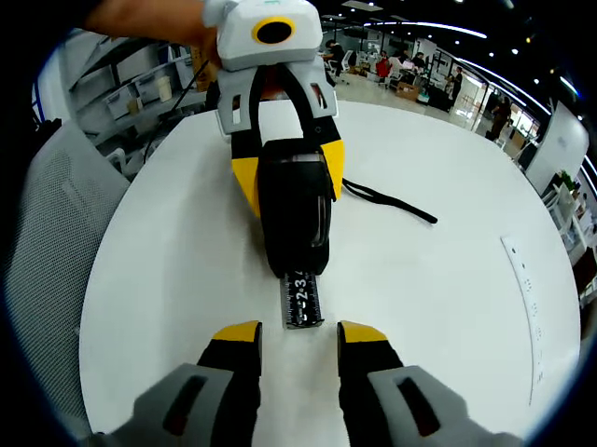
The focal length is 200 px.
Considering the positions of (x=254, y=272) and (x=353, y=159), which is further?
(x=353, y=159)

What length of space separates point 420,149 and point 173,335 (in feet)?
1.421

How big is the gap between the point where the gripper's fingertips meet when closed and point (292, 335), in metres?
0.017

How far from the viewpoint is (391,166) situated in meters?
0.249

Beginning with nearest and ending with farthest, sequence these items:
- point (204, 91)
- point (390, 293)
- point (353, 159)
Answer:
point (390, 293) < point (353, 159) < point (204, 91)

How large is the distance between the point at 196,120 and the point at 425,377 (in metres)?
0.537

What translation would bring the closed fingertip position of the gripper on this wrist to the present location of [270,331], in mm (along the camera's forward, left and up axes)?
(2, 26, -11)

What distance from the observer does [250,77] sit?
117mm

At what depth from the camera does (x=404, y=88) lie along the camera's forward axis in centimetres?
277.1

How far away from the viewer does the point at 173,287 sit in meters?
0.142

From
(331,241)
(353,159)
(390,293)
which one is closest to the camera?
(390,293)

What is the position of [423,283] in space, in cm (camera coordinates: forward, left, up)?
(14.9, -10.9, -4.7)

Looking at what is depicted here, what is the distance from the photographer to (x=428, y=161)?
27.0cm

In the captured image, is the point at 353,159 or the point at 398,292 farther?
the point at 353,159

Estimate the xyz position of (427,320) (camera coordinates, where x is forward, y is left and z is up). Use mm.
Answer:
(128, -105, -75)

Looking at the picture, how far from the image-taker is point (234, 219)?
0.613 ft

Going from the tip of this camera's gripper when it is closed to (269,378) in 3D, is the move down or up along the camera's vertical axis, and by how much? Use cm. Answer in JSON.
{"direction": "down", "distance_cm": 3.9}

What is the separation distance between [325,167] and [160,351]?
186 mm

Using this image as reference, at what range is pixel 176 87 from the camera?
2.620ft

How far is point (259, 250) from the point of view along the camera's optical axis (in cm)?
16.7

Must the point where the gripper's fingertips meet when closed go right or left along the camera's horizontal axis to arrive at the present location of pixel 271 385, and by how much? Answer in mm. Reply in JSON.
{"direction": "left", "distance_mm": 25}

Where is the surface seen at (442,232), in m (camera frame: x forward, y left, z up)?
(0.183, -0.159, -0.001)

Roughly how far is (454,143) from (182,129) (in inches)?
25.44

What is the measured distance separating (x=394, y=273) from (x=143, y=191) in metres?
0.334

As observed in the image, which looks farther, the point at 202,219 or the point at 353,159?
the point at 353,159

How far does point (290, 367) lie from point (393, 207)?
7.27 inches

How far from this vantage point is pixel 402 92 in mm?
2846
